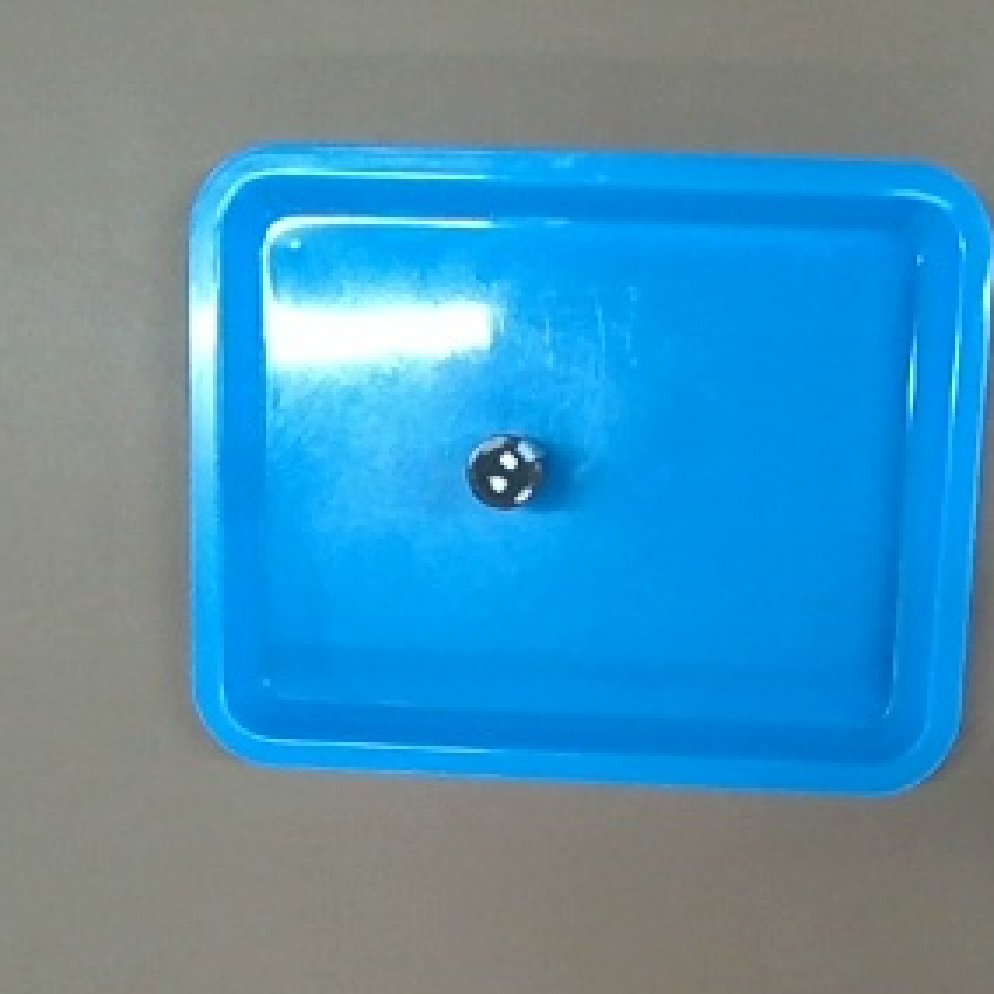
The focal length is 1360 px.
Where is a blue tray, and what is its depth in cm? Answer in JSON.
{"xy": [729, 351], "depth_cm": 59.0}
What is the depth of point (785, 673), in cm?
61.0
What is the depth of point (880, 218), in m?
0.569
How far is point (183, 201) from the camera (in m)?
0.589
